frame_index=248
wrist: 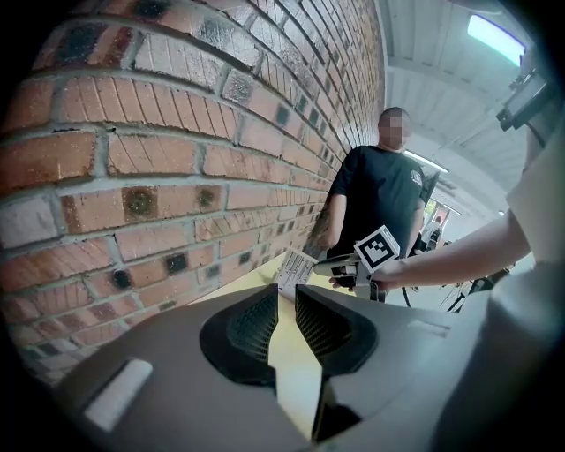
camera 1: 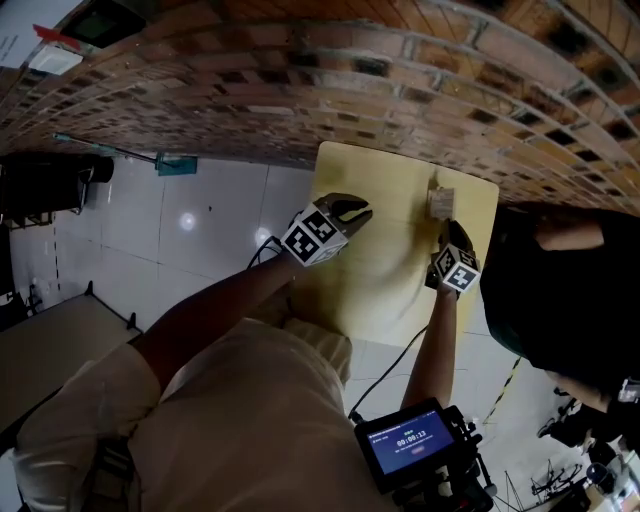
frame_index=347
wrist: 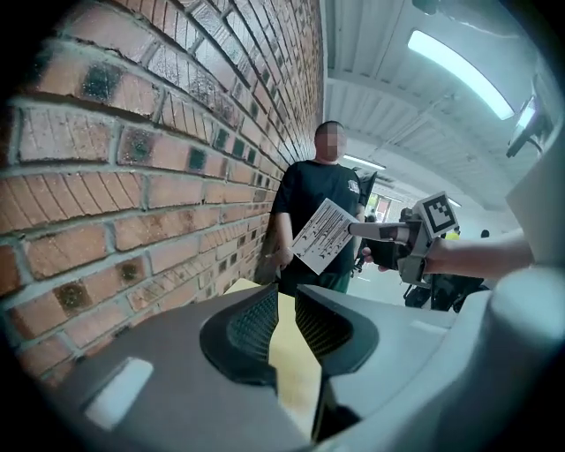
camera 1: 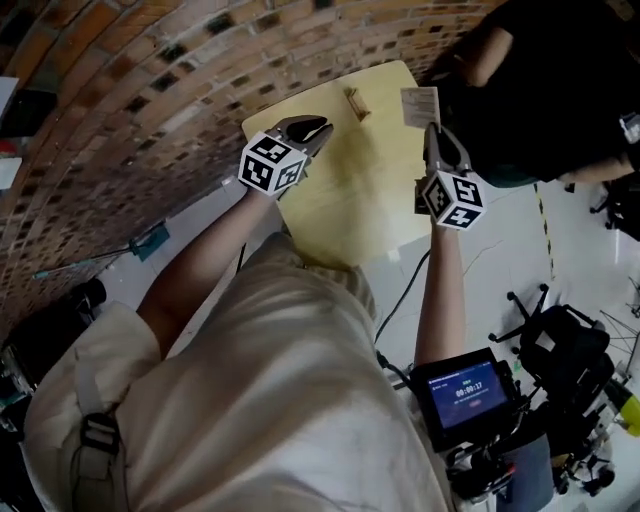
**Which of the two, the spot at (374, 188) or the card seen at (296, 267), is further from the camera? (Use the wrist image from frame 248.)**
The farther one is the spot at (374, 188).

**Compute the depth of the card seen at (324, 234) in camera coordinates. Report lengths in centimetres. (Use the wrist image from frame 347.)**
Its depth is about 26.7 cm.

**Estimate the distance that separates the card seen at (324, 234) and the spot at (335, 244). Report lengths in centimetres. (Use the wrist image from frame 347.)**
approx 3.1 cm

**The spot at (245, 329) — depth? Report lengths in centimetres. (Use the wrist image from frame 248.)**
It's about 6.7 cm away.

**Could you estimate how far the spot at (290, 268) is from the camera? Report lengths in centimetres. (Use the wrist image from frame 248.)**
The camera is 36.5 cm from the spot at (290, 268).

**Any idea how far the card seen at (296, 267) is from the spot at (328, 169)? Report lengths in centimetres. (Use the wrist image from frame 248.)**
About 45.6 cm apart.

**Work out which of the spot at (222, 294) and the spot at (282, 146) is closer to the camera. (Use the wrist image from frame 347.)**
Looks like the spot at (222, 294).

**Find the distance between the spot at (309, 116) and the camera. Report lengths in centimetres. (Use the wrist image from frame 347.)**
About 92.0 cm.

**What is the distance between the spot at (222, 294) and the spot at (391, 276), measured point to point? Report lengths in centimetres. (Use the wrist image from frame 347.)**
Close to 345.2 cm.

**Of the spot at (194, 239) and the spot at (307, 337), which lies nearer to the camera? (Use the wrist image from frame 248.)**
Pretty sure it's the spot at (307, 337).

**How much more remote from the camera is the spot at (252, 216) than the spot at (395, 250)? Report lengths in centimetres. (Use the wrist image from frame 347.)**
It's 31.5 cm deeper.

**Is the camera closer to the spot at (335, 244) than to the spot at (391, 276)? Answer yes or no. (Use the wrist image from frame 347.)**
yes

